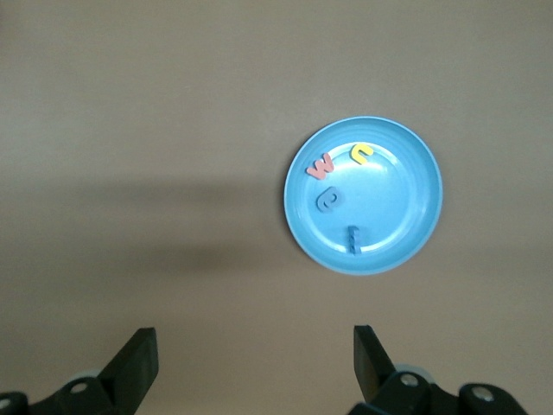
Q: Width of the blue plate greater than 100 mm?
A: yes
